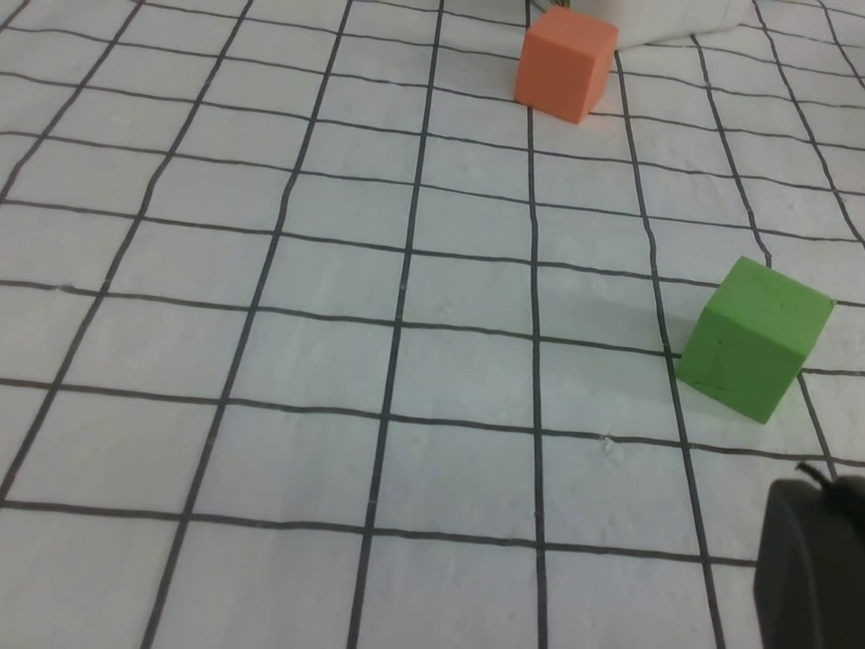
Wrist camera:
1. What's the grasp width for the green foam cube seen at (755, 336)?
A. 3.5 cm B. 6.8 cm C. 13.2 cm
A. 3.5 cm
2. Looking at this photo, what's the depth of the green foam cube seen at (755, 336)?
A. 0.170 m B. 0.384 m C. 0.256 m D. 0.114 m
C. 0.256 m
